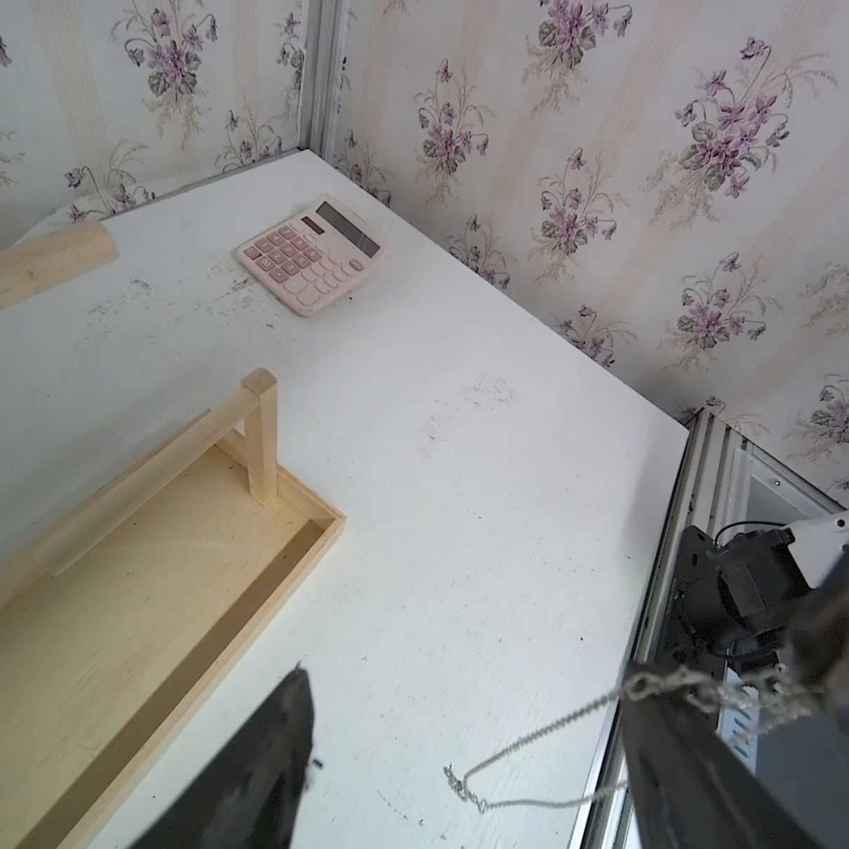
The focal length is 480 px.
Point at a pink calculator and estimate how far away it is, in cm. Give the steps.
Position in the image: (317, 255)
Edge pixels: (266, 285), (365, 223)
Span in the image = sqrt((365 - 266)^2 + (285 - 223)^2) = 117 px
Real span ≈ 14.8 cm
Depth = focal length * real span / span in the image = 480 * 14.8 / 117 = 60.7 cm
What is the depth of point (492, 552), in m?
0.47
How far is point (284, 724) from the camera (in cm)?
8.0
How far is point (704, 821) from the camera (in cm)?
6.7
